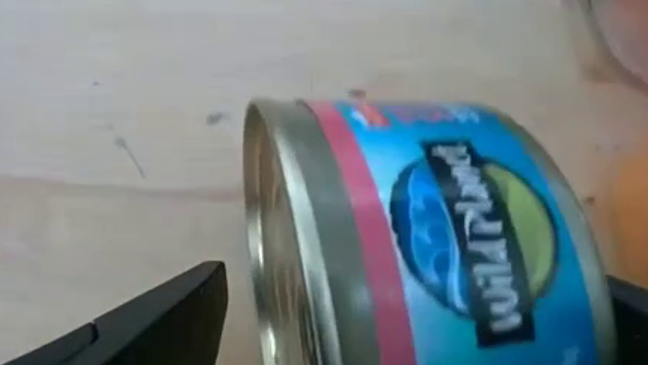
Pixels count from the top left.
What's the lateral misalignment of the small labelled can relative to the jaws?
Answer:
The arm's lateral step to align the jaws with the small labelled can is 0.3 centimetres right.
